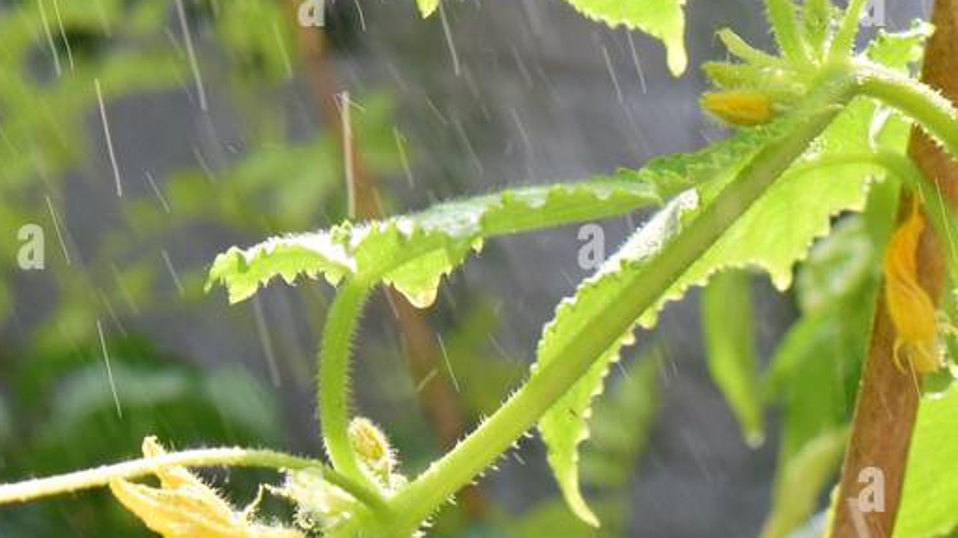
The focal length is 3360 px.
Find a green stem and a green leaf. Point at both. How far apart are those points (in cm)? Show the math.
Green stem: pixel (60, 486), depth ≈ 91.7 cm
Green leaf: pixel (464, 228), depth ≈ 91.9 cm
Offset across the image ≈ 13.0 cm
Depth offset = 91.9 − 91.7 = 0.2 cm
Straight-line distance = √(offset across the image² + depth offset²) = √(13.0² + 0.2²) = 13.0 cm
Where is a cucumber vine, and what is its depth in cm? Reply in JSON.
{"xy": [781, 191], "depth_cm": 104.2}
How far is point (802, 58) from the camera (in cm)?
95.4
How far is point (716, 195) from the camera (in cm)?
92.9
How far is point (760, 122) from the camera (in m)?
0.949
